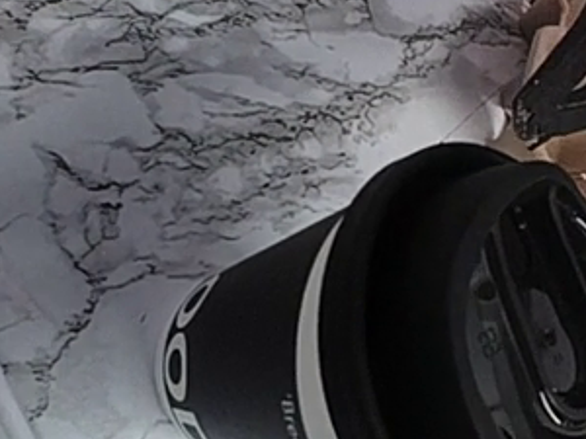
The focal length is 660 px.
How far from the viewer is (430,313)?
10.1cm

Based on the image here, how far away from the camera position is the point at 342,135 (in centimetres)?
27.0

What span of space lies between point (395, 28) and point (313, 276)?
21.6 centimetres

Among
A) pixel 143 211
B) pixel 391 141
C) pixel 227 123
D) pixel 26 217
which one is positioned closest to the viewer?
pixel 26 217

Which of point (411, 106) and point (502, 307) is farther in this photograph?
point (411, 106)

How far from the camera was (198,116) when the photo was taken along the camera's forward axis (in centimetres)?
23.2

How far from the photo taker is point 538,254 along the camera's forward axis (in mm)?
121

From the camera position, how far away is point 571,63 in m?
0.17

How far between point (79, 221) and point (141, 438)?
7.0 centimetres

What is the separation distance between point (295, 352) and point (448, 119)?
0.22m

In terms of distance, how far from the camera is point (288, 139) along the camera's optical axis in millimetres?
253

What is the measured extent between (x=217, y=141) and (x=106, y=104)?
0.141 feet

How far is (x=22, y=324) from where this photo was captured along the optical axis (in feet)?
0.60

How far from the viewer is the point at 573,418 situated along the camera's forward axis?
113 mm

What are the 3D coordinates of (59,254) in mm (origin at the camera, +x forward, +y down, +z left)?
(193, 11, 71)

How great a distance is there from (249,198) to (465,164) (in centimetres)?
12.0

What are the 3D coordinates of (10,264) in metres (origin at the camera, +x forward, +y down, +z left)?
(0.184, 0.013, 0.084)

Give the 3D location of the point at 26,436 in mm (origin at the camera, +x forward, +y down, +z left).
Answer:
(173, 62, 77)

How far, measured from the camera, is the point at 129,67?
0.22m

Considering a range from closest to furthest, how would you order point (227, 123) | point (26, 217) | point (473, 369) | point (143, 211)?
point (473, 369) → point (26, 217) → point (143, 211) → point (227, 123)

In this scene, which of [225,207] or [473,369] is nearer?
[473,369]

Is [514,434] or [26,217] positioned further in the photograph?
[26,217]

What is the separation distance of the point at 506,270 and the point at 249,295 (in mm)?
62
